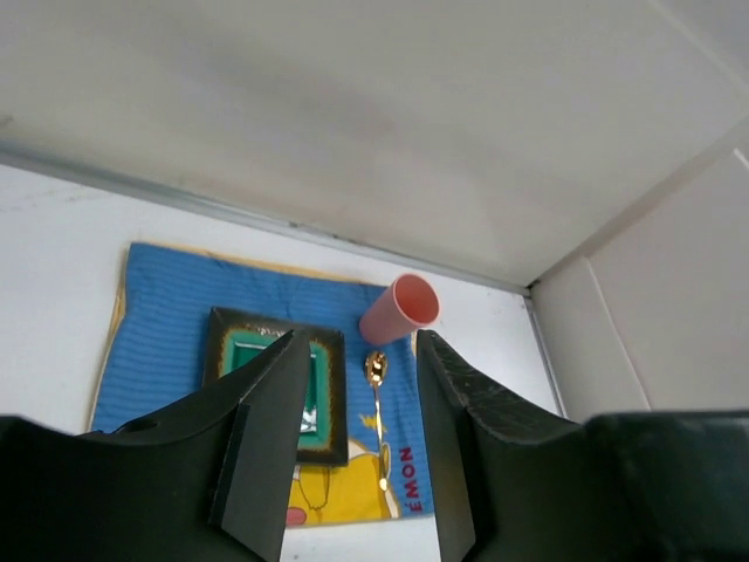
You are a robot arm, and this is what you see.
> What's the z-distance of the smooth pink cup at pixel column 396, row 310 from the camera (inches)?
~26.6 in
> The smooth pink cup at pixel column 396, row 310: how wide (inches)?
~2.8 in
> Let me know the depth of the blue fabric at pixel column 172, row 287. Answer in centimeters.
~62.9 cm
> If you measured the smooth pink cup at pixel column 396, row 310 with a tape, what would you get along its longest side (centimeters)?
~14.0 cm
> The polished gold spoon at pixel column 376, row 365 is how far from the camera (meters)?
~0.736 m
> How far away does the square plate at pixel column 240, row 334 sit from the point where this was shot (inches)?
~25.3 in
